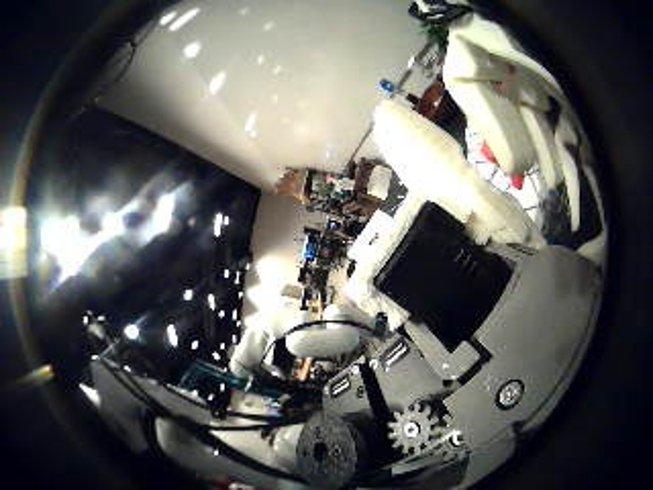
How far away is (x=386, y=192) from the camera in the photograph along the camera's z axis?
1277 mm

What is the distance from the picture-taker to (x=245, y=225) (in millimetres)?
5456

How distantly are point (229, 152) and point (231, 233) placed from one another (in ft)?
10.312

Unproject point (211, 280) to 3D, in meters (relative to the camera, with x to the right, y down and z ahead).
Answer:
(-3.396, 1.174, 3.961)

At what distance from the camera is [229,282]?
4974 millimetres

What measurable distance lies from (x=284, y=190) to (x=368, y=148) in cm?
151.6

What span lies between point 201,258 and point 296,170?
338.5cm

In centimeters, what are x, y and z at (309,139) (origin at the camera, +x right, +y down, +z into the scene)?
(-15.5, -106.8, 144.2)

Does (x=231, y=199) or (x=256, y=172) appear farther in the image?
(x=231, y=199)

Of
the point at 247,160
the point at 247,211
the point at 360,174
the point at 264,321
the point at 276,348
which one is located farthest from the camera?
the point at 247,211

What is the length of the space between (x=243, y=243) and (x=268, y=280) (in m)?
1.734

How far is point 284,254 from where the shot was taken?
19.385 feet

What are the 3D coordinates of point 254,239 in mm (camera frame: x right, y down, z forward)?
(-2847, -78, 6009)

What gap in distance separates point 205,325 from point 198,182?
4169 millimetres

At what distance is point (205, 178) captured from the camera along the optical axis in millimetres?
2995

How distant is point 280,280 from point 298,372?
430.2 cm

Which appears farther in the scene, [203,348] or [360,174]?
[203,348]

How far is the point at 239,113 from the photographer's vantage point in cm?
108.3

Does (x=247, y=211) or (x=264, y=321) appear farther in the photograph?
(x=247, y=211)

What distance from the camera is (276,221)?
5965 mm

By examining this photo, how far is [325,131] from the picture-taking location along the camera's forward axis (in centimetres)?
123.6

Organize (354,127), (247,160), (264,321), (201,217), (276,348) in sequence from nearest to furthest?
(264,321), (354,127), (276,348), (247,160), (201,217)

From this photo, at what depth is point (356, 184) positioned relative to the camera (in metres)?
1.467
